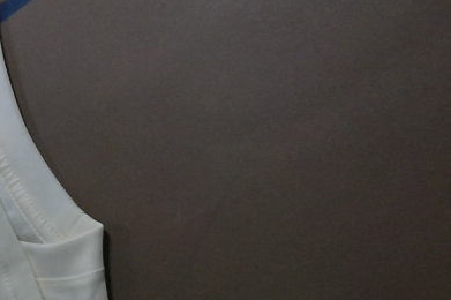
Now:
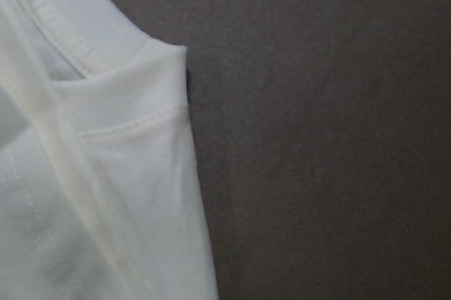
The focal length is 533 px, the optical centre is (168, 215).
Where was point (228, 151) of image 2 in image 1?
[131, 298]
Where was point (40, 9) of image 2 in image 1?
[13, 187]
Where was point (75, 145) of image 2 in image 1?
[35, 289]
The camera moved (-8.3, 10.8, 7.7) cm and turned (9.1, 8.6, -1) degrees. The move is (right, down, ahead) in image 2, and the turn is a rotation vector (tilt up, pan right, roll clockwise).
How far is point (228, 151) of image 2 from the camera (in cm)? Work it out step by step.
In image 1: (131, 298)
Lens distortion: small
Without the rotation = (131, 298) rotated by (-9.1, -8.6, 1) degrees = (44, 389)
Disparity in y = 389 − 151 = 238 px
Pixels from centre = 389 − 215 = 174 px
Depth = (focal length × move down − pixels from centre × move ahead) / disparity = (533 × 10.8 − 174 × 7.7) / 238 = (5756.4 − 1339.8) / 238 = 4416.6 / 238 = 18.6 cm
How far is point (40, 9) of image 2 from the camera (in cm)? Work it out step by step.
In image 1: (13, 187)
Lens distortion: small
Without the rotation = (13, 187) rotated by (-9.1, -8.6, 1) degrees = (-80, 269)
Disparity in y = 269 − 9 = 260 px
Pixels from centre = 269 − 215 = 54 px
Depth = (focal length × move down − pixels from centre × move ahead) / disparity = (533 × 10.8 − 54 × 7.7) / 260 = (5756.4 − 415.8) / 260 = 5340.6 / 260 = 20.5 cm
